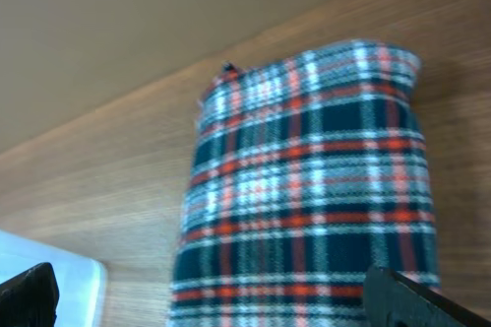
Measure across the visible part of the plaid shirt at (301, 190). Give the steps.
Physical size ≈ 13.5 cm
Edges: (189, 190), (429, 190)
Size in pixels = 429 - 189 = 240 px
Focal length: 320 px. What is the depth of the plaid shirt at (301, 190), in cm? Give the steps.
Distance = focal length · physical size / size in pixels = 320 · 13.5 / 240 = 18.0 cm
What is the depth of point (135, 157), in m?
0.35
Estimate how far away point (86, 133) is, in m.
0.43
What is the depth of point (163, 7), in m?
0.29
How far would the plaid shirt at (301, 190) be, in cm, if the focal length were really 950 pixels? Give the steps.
Distance = focal length · physical size / size in pixels = 950 · 13.5 / 240 = 53.4 cm
